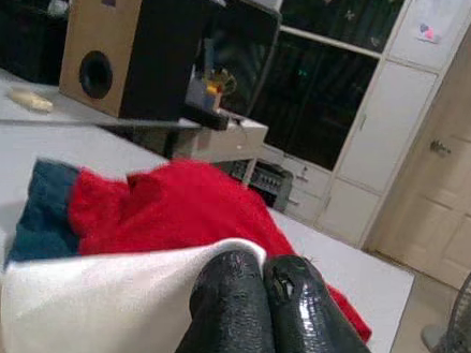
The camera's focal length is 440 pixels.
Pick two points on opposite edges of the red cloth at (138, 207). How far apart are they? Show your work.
Physical size ~ 18.8 cm
Opposite edges: (69, 207), (266, 208)
Apparent size = sqrt((266 - 69)**2 + (208 - 207)**2) = 197 px
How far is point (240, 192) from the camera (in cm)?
43.0
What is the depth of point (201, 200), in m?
0.390
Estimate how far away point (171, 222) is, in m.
0.367
